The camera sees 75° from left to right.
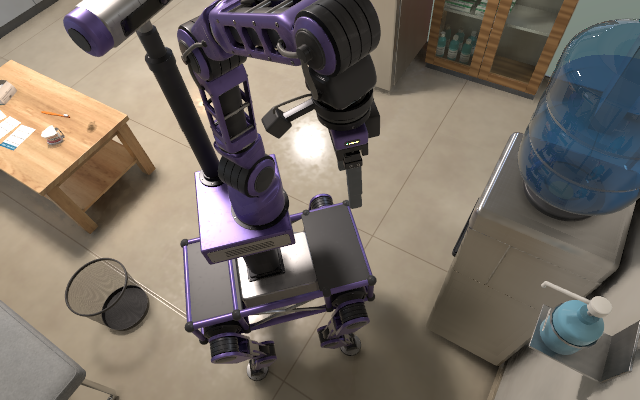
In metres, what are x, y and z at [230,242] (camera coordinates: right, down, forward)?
(-0.229, 0.109, 1.071)

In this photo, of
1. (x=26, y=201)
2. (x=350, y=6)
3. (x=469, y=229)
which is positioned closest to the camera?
(x=350, y=6)

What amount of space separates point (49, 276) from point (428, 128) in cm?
220.8

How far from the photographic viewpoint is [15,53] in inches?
127.78

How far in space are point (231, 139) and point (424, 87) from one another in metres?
2.10

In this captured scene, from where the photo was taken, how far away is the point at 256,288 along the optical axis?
138.0 cm

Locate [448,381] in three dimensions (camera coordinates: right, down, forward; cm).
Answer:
(52.6, 74.3, 171.5)

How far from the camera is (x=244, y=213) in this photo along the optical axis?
105.6 cm

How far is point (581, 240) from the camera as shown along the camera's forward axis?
0.96 m

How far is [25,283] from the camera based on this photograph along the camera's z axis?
2121mm

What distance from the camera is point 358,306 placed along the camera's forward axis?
1.34m

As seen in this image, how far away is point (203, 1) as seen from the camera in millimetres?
3446

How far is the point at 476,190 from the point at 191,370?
1.65 metres

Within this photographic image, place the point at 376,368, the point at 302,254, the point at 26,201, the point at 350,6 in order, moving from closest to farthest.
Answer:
the point at 350,6
the point at 302,254
the point at 376,368
the point at 26,201

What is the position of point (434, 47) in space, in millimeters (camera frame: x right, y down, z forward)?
(712, -948, 2602)

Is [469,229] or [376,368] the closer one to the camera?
[469,229]

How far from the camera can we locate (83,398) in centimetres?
179.1

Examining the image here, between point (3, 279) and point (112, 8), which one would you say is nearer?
point (112, 8)

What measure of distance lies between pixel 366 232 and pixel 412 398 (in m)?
0.79

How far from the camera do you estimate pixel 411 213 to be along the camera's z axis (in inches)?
85.47

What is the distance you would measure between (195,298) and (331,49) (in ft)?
3.77

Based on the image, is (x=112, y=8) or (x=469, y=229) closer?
(x=112, y=8)

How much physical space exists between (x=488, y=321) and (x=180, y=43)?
130.3 centimetres
